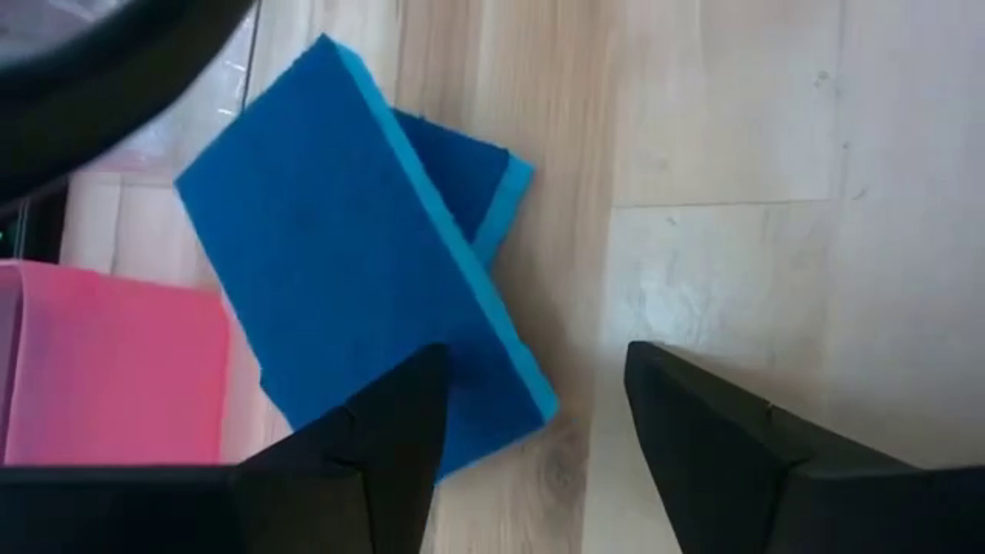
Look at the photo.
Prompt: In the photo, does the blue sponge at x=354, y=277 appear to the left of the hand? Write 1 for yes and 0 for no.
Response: 1

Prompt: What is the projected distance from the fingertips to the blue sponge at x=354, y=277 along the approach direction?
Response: about 1.6 centimetres

